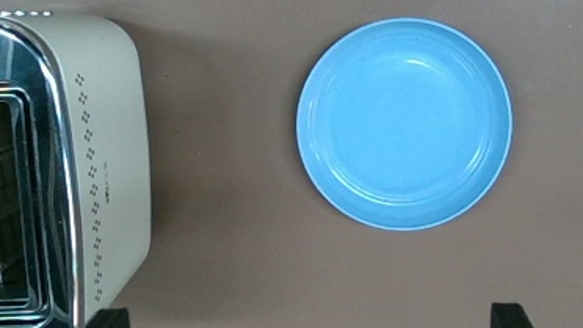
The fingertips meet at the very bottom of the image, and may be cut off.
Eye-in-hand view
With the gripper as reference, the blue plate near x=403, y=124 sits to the right.
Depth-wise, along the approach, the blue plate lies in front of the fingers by 412mm.
